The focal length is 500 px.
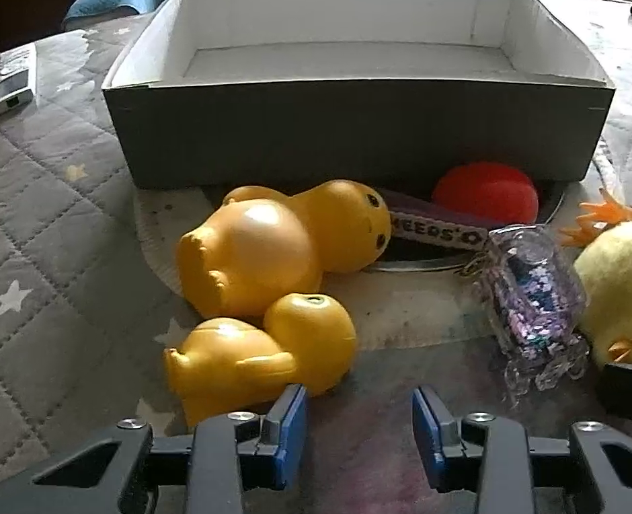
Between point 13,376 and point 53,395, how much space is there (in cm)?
2.8

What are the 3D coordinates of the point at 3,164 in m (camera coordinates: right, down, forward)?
(-0.244, -0.073, 0.329)

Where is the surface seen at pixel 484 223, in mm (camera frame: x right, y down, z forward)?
(79, -16, 225)

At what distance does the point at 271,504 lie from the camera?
6.35 inches

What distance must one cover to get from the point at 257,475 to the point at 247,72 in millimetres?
334

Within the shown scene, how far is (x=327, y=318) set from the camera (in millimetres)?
177

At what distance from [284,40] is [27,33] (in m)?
2.15

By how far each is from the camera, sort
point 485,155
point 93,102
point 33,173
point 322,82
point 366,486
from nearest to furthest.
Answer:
point 366,486 < point 322,82 < point 485,155 < point 33,173 < point 93,102

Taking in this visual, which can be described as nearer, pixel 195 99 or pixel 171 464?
pixel 171 464

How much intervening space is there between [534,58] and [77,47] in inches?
18.66

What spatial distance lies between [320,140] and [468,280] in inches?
4.13

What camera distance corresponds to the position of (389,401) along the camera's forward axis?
18.8cm

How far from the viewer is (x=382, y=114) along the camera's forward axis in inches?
9.64

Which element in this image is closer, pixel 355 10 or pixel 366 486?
pixel 366 486

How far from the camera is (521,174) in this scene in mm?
248

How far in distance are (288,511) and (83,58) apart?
1.590ft

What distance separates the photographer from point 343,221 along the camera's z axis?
0.21m

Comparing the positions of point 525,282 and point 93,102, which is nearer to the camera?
point 525,282

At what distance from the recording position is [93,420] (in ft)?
0.61

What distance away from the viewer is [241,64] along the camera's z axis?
1.253 feet

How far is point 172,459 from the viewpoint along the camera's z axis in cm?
9.3

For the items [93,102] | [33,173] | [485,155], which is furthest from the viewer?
[93,102]

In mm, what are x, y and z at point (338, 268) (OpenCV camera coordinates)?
(10, 5, 216)
